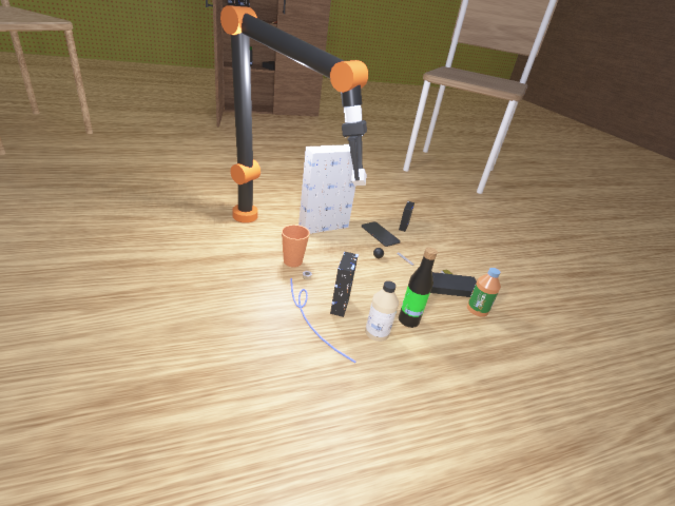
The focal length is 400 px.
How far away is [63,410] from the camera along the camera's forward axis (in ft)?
2.453

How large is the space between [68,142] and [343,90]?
1430 mm

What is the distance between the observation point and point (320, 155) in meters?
1.237

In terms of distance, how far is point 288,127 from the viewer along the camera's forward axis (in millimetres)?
2362

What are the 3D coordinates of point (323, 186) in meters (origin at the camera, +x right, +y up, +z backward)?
(-0.047, 0.221, -1.307)

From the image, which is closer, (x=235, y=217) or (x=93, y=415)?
(x=93, y=415)

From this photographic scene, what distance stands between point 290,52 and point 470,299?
839 millimetres

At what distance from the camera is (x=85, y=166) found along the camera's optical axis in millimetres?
1587

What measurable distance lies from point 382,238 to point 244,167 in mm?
533

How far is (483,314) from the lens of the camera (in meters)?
1.141

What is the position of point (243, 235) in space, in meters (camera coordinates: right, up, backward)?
(-0.316, 0.058, -1.326)

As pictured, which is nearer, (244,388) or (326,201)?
(244,388)

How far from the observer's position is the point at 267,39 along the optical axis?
104.6cm

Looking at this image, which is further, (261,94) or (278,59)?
(261,94)

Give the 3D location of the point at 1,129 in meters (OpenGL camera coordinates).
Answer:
(-1.500, 0.553, -1.770)

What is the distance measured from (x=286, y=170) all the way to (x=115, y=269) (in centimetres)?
92.5

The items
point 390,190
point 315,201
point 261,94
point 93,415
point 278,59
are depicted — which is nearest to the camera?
point 93,415

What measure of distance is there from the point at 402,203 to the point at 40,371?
1.333 m

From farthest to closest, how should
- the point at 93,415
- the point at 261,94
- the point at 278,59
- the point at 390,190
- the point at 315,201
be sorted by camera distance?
the point at 261,94, the point at 278,59, the point at 390,190, the point at 315,201, the point at 93,415

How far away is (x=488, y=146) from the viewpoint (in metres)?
2.612

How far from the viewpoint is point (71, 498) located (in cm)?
63.1

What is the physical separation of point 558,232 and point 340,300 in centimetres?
114.8

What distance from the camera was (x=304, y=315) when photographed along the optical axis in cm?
104.1
